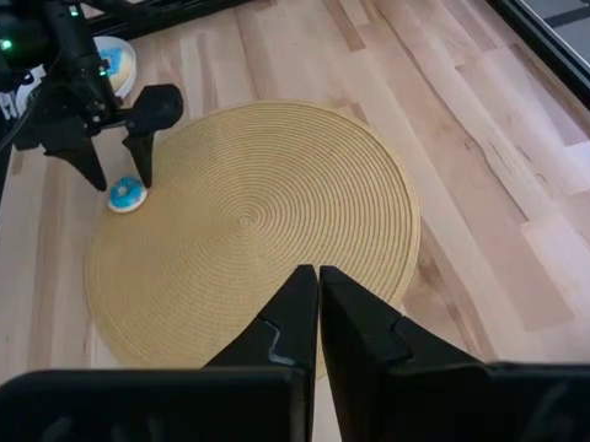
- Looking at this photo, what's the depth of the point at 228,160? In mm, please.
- 490 mm
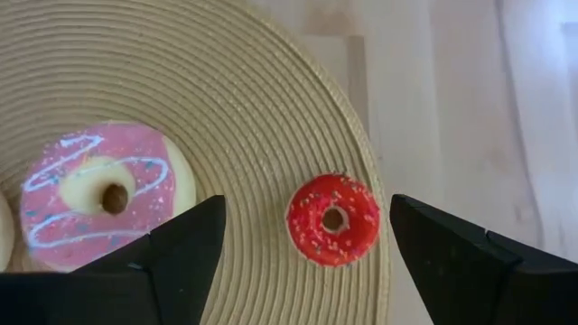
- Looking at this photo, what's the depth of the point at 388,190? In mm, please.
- 173 mm
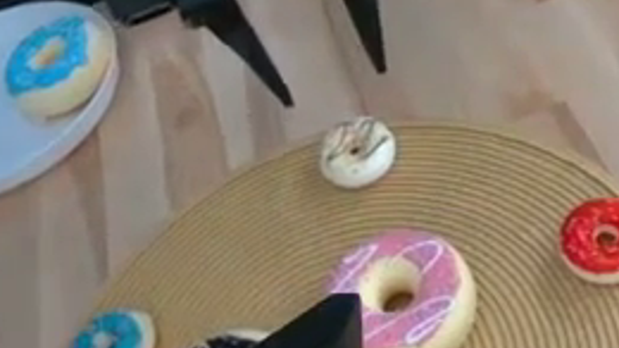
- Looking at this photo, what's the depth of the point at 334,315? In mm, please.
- 98 mm
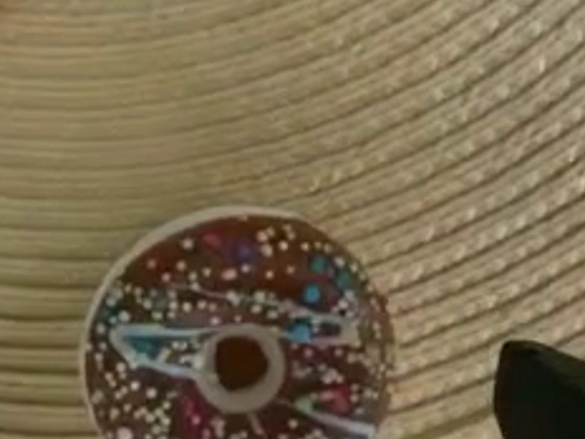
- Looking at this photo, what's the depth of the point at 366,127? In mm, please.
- 137 mm
